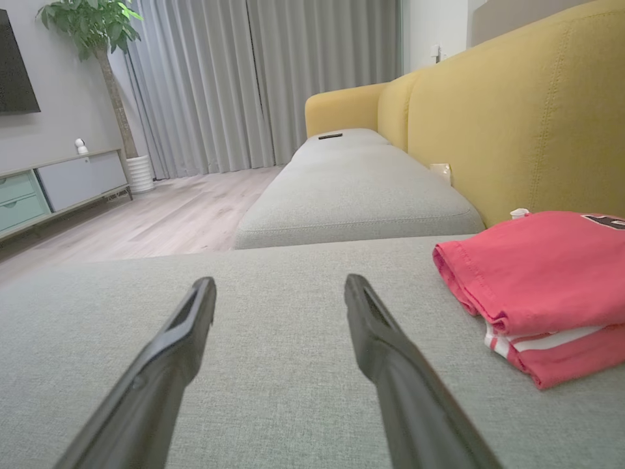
> camera to the leafy plant at (x=94, y=25) distance pls
Measure in feet.
~9.0 ft
> Find the distance between the surface at (x=273, y=165) and the camera. Measure in feet.
~13.0 ft
> Could you tell me how far apart the low cabinet at (x=8, y=201) and the surface at (x=273, y=165) really are (feet)?
~8.8 ft
> From where this photo was taken, how far away is the low cabinet at (x=8, y=201) (feet)?
~5.9 ft
> Which is closer to where the photo was taken from, the surface at (x=511, y=201) or the white ribbed pot at (x=141, y=172)?
the surface at (x=511, y=201)
> Say which is nearer to the lens: the surface at (x=556, y=350) or the wooden floor at (x=172, y=221).
the surface at (x=556, y=350)
> In terms of distance to the camera, which is greater: the surface at (x=161, y=214) or the surface at (x=81, y=140)?
the surface at (x=81, y=140)
> Depth reading at the surface at (x=247, y=200) (feet)?
~8.0 ft
